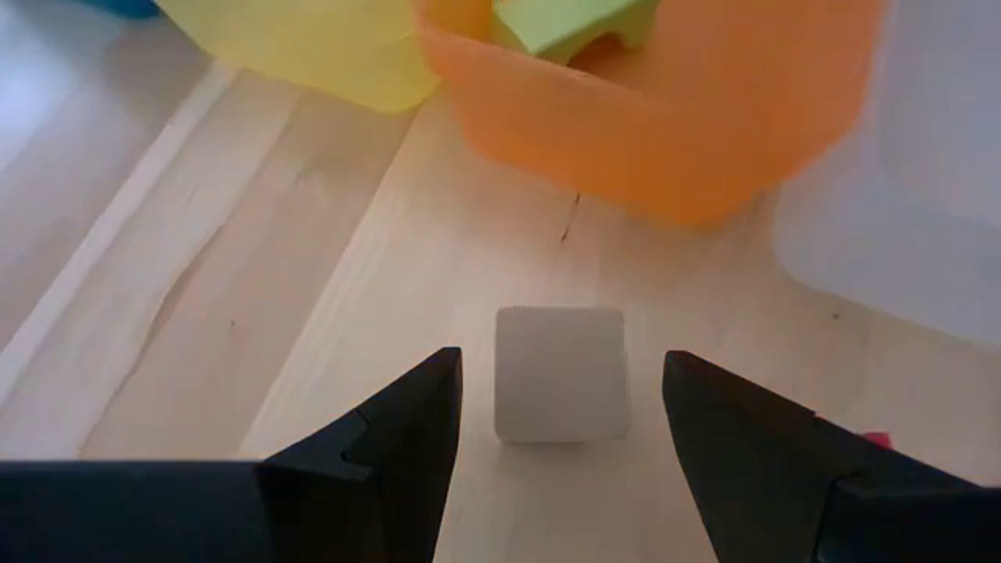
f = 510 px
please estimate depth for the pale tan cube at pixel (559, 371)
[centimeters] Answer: Around 11 centimeters.
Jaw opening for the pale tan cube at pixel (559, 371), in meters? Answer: Something like 0.03 meters.
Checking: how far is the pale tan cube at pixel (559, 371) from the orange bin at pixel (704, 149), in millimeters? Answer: Best guess: 75 millimeters.
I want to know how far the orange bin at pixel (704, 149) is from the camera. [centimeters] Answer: Roughly 14 centimeters from the viewpoint.
